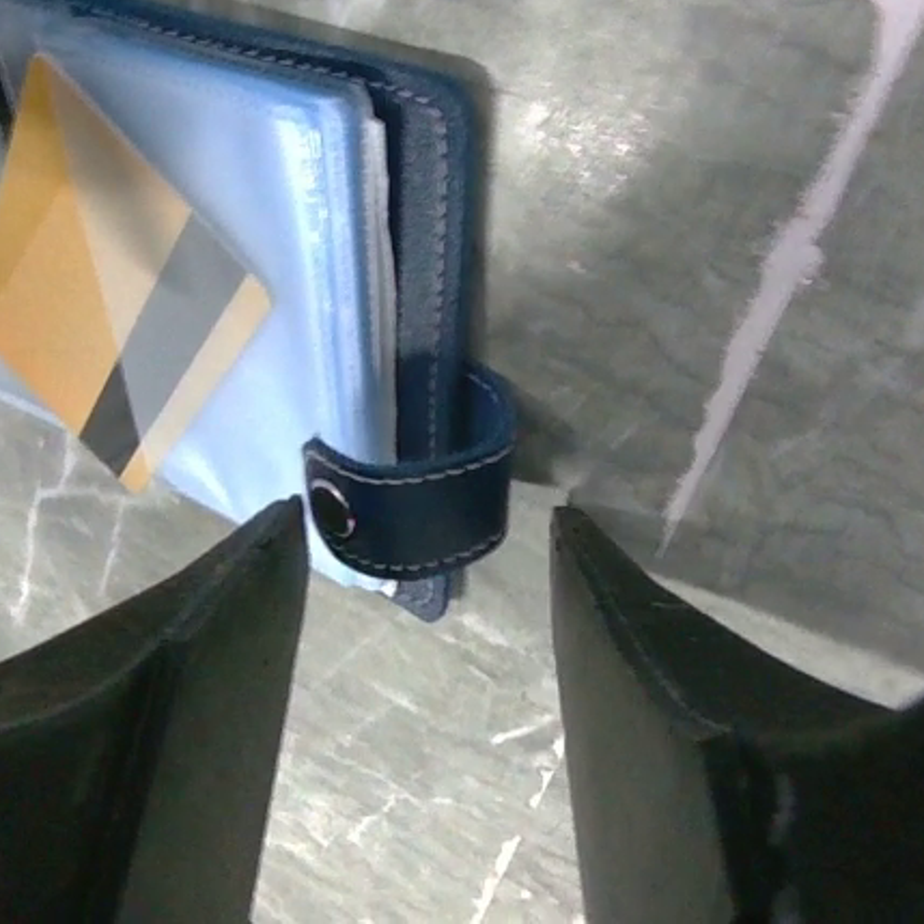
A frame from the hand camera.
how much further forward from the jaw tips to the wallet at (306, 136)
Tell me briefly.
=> 0.9 in forward.
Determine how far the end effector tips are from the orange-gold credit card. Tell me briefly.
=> Close to 2.8 in.
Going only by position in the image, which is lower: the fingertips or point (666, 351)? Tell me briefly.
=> The fingertips are lower in the image.
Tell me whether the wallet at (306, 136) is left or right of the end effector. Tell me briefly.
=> Left, no doubt.
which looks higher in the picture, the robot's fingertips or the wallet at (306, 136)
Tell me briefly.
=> In the picture, the wallet at (306, 136) appears higher than the robot's fingertips.
